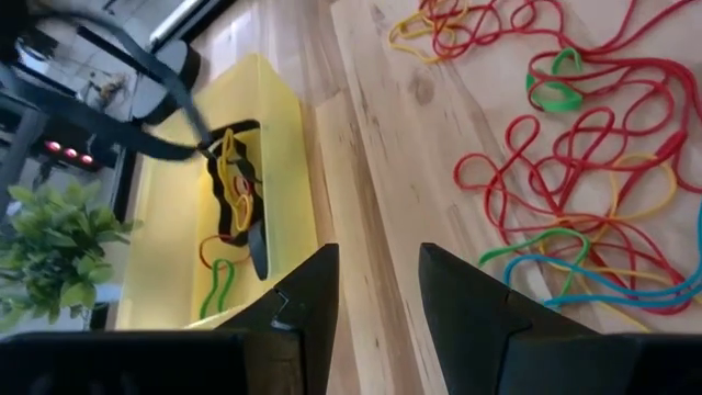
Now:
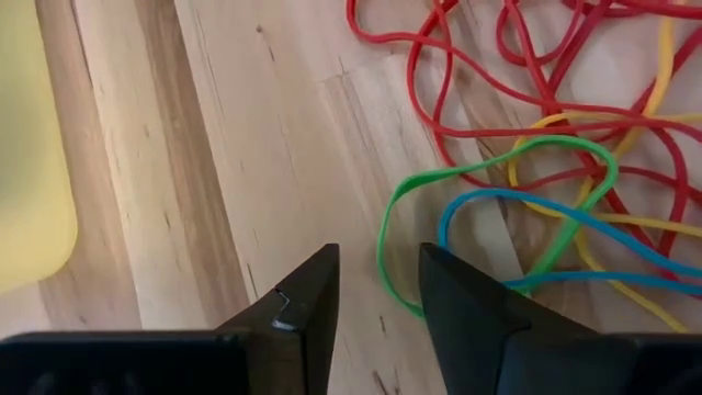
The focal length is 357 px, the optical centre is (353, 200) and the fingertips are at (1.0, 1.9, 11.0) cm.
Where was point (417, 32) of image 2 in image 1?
[488, 184]
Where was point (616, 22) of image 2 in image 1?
[592, 172]
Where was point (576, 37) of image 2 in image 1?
[570, 181]
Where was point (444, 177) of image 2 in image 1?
[507, 252]
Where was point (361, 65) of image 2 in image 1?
[462, 200]
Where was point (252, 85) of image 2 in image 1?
[409, 213]
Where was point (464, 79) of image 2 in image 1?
[515, 203]
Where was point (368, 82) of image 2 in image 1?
[465, 209]
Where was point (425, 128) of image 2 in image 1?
[495, 230]
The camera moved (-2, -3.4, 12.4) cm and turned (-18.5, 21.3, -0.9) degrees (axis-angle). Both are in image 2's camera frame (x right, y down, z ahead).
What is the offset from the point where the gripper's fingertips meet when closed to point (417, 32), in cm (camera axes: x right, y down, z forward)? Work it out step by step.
Match in image 1: (488, 184)
Lens distortion: small
Corrected for the turn = (488, 184) rotated by (18.5, -21.3, 0.9) degrees = (353, 68)
Disparity in x = 353 - 417 = -64 px
Pixels from centre = 353 - 353 = 0 px
Depth = (focal length * move right - pixels from centre * move ahead) / disparity = (357 * (-2) - 0 * 12.4) / (-64) = (-714 - 0) / (-64) = -714 / (-64) = 11.2 cm
Right of the camera = (x - centre x) * depth / focal length = (417 - 353) * 11.2 / 357 = 2.0 cm
Down from the camera = (y - centre y) * depth / focal length = (32 - 200) * 11.2 / 357 = -5.3 cm
From the fingertips = (right, down, depth) - fingertips = (2.0, -5.3, 11.2) - (1.0, 1.9, 11.0) = (1.0, -7.2, 0.2) cm
Is that point where the fingertips would close? no
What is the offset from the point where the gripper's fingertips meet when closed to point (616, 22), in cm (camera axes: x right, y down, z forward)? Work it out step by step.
Match in image 1: (592, 172)
Lens distortion: small
Corrected for the turn = (592, 172) rotated by (18.5, -21.3, 0.9) degrees = (443, 65)
Disparity in x = 443 - 616 = -173 px
Pixels from centre = 443 - 353 = 90 px
Depth = (focal length * move right - pixels from centre * move ahead) / disparity = (357 * (-2) - 90 * 12.4) / (-173) = (-714 - 1116) / (-173) = -1830 / (-173) = 10.6 cm
Right of the camera = (x - centre x) * depth / focal length = (616 - 353) * 10.6 / 357 = 7.8 cm
Down from the camera = (y - centre y) * depth / focal length = (22 - 200) * 10.6 / 357 = -5.3 cm
From the fingertips = (right, down, depth) - fingertips = (7.8, -5.3, 10.6) - (1.0, 1.9, 11.0) = (6.8, -7.2, -0.4) cm
Is that point where the fingertips would close? no
